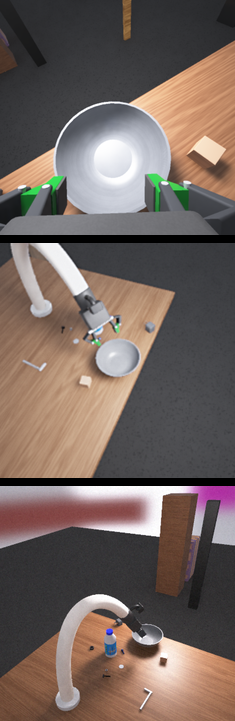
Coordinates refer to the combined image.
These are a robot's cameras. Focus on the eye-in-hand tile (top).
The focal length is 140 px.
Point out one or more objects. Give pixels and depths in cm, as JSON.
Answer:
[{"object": "bowl", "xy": [111, 157], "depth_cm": 22.1}, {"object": "cube", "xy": [206, 152], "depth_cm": 19.2}]

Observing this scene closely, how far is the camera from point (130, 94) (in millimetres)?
1198

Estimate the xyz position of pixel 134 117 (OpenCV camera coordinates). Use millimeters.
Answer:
(27, 1, 221)

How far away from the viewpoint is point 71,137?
0.210 meters

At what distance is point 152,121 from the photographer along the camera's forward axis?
0.199 meters

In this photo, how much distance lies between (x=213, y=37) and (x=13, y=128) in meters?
2.120

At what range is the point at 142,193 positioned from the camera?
168mm

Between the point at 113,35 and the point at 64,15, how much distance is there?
99.1cm

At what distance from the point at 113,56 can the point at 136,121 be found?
1417 millimetres

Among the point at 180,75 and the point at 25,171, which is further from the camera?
the point at 180,75

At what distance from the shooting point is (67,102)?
1201 mm

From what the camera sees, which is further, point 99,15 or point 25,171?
point 99,15

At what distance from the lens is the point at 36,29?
76.09 inches

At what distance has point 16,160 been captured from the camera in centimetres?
95.3

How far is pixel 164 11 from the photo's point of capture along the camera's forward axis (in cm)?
186.8

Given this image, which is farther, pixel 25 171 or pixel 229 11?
pixel 229 11

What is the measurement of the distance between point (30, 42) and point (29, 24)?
1108mm

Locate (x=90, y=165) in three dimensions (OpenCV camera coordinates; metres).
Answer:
(-0.043, 0.077, 0.215)
